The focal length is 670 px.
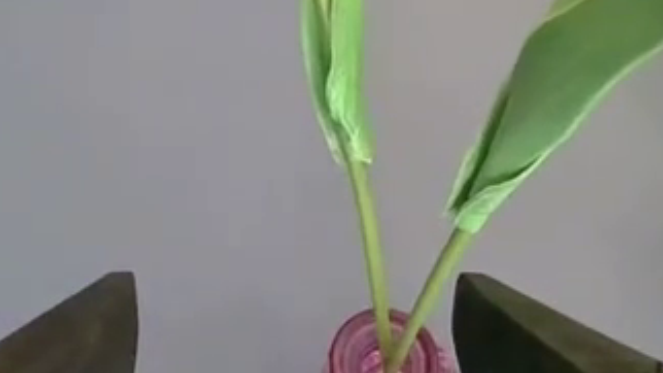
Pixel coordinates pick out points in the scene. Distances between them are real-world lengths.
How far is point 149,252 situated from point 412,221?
0.502 ft

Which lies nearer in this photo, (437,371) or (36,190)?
(437,371)

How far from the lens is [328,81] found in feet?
0.49

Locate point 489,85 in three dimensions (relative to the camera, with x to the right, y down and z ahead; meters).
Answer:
(0.089, -0.059, 0.403)

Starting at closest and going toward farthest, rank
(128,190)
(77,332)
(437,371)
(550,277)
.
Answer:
(77,332) < (437,371) < (550,277) < (128,190)

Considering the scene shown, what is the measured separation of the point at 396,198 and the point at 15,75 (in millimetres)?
282

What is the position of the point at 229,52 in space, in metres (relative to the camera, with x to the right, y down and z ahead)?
(-0.068, -0.088, 0.434)

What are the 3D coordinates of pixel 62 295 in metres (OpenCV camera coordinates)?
(-0.161, 0.065, 0.380)

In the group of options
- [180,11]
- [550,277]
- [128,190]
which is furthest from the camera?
[180,11]

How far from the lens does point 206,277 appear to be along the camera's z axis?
37.5 cm

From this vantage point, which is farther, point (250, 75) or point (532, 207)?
point (250, 75)

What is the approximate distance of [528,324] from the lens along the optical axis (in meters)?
0.09

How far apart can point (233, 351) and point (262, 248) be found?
60 mm

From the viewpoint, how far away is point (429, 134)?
0.40m

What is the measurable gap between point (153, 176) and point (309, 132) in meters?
0.10

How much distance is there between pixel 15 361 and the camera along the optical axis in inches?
2.70

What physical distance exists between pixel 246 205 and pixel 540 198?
162 millimetres

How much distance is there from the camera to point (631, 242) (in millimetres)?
360

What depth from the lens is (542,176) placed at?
14.91 inches

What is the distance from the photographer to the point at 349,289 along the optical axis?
364 millimetres

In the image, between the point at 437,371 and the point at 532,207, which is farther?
the point at 532,207

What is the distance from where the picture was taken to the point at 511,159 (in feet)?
0.47

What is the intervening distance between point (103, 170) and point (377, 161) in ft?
0.56
